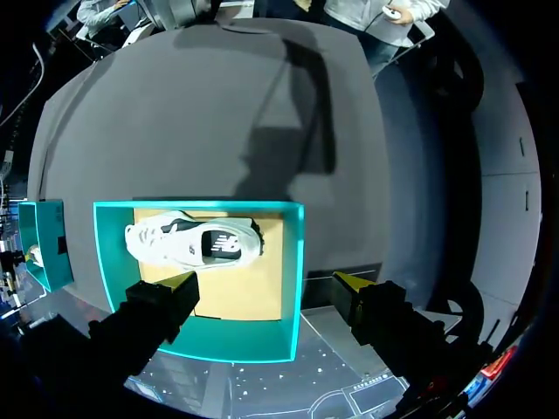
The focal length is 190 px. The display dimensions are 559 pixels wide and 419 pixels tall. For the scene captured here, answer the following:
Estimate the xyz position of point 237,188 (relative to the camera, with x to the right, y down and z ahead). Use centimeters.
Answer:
(-7.6, -4.4, 38.0)

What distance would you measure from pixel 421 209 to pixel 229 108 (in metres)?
1.409

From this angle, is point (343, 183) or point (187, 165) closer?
point (187, 165)

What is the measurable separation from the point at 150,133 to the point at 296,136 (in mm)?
355

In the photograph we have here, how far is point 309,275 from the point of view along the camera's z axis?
401 millimetres

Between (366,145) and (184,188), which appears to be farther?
(366,145)

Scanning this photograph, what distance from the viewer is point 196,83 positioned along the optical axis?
0.358 meters

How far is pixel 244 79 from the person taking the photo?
0.370 metres

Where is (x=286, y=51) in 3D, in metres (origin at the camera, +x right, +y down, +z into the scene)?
(0.035, -0.436, 0.375)

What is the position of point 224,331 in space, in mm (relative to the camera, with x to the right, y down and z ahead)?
(-111, 275, 339)

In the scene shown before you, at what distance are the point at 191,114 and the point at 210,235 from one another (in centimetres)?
28.1

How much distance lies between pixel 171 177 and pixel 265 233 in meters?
0.243

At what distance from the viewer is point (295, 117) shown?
1.266 ft

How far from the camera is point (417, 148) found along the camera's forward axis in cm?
103.2

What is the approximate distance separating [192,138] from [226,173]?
4.64 inches

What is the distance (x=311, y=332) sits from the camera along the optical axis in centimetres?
40.2

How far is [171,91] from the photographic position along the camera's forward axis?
0.352m

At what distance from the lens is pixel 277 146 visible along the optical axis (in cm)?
38.5

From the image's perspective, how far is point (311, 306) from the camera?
40.3 cm

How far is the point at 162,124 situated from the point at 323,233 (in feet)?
1.517

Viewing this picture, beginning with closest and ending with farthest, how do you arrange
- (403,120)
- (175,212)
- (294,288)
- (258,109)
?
1. (294,288)
2. (175,212)
3. (258,109)
4. (403,120)

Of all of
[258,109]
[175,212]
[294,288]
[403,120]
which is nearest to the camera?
[294,288]

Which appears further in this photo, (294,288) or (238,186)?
(238,186)
